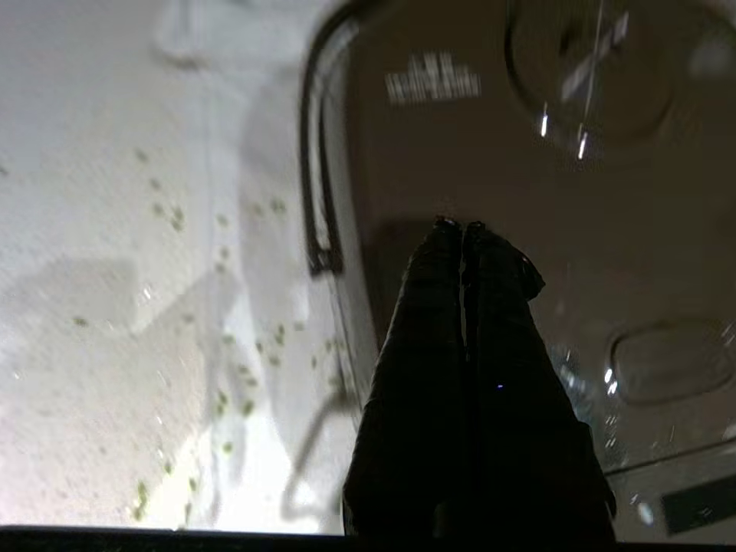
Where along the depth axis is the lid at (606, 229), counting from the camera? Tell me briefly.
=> It's about 0.232 metres away.
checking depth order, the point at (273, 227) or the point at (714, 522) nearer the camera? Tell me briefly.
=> The point at (714, 522).
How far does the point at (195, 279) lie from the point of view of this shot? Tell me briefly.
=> It's about 0.417 metres away.
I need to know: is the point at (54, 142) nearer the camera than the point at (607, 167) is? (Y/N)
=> N
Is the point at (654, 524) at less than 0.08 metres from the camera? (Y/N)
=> N
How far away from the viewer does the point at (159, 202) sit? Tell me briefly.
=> It's roughly 0.435 metres from the lens.
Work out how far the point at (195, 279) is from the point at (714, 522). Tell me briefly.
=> My estimate is 0.373 metres.
